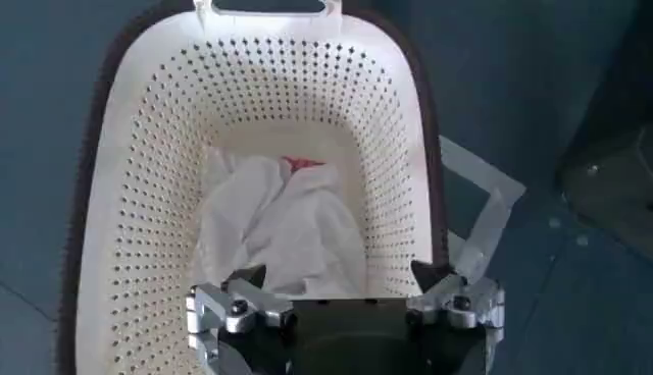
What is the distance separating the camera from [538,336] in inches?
18.97

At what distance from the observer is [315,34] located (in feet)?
1.186

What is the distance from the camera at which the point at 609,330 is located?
1.596 ft

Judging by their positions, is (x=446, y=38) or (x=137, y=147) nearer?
(x=137, y=147)

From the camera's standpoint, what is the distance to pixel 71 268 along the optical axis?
0.278 m

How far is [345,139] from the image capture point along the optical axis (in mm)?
495

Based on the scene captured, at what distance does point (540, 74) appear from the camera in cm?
57.8

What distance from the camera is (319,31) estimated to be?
35.7 centimetres

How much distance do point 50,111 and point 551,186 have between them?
81.2cm

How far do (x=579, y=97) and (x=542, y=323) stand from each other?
15.04 inches

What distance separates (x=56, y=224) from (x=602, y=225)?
0.827m

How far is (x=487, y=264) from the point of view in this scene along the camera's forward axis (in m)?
0.503

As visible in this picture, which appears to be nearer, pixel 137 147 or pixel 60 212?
pixel 137 147

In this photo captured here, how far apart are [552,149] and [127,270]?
629 millimetres

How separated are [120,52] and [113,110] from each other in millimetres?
56

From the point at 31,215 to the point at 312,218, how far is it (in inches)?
16.88

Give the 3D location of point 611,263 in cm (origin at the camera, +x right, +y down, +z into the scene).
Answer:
(43.3, 10.9, 50.9)

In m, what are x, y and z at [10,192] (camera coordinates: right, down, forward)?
(-0.478, 0.000, 0.505)

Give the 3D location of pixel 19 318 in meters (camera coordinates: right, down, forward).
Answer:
(-0.428, 0.176, 0.467)

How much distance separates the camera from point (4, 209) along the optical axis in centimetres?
49.9
